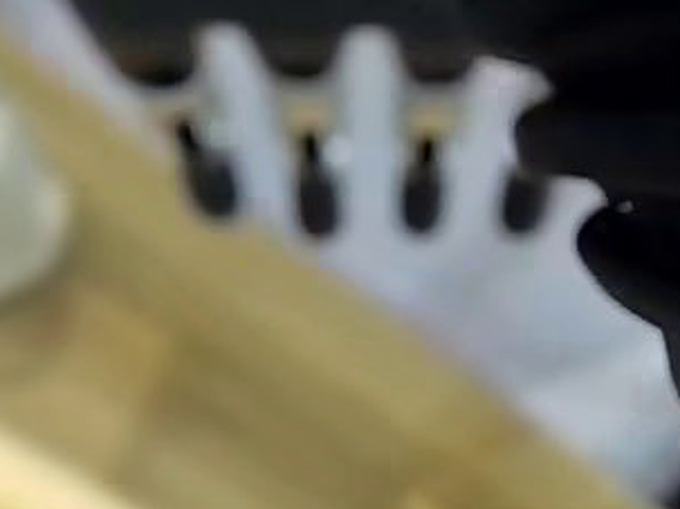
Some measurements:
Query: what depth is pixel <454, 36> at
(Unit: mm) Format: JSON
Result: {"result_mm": 100}
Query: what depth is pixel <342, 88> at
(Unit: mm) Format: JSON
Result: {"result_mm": 135}
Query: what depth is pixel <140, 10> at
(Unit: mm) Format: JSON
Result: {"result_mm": 102}
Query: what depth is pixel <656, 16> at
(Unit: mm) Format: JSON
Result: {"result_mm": 62}
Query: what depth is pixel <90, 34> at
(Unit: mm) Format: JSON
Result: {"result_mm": 109}
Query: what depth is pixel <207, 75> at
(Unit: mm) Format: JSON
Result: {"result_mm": 125}
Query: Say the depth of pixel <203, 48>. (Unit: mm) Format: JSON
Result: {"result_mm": 113}
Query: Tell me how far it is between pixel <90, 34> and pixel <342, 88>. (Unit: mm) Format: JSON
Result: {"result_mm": 44}
